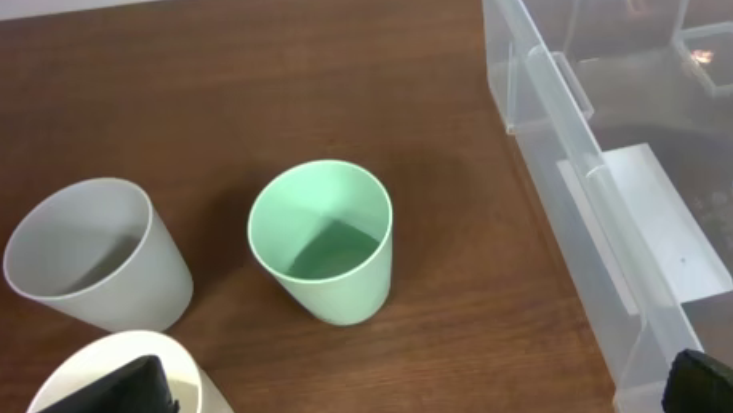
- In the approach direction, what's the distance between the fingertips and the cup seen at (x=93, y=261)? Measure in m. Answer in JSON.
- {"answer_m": 0.204}
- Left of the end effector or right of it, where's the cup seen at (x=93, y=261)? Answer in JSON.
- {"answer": "left"}
